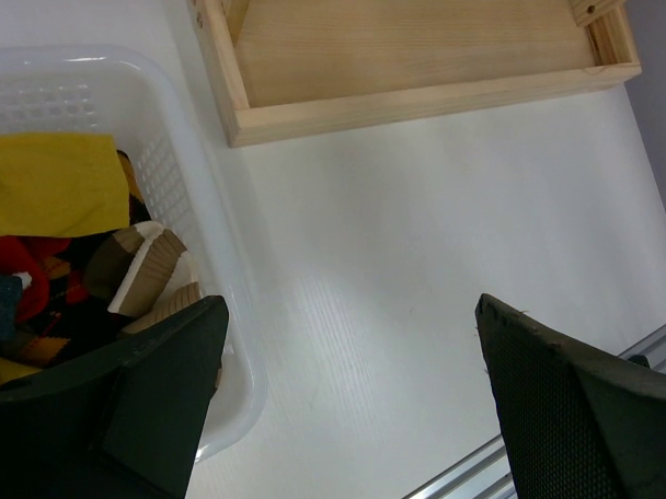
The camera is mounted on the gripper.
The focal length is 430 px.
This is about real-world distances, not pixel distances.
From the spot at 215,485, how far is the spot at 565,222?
19.9 inches.
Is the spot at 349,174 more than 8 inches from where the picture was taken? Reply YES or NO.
YES.
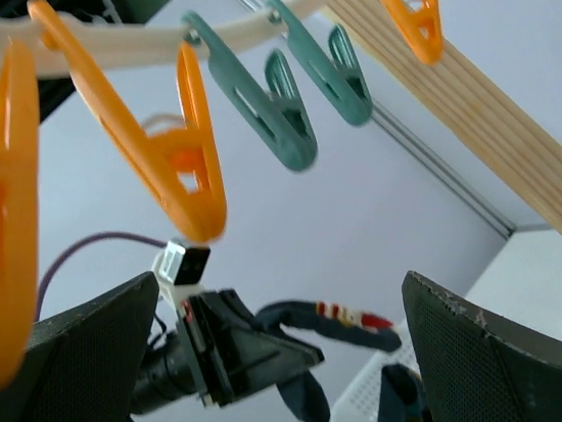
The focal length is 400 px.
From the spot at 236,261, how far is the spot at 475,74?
25.8 inches.
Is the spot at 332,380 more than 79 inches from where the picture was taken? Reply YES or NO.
NO.
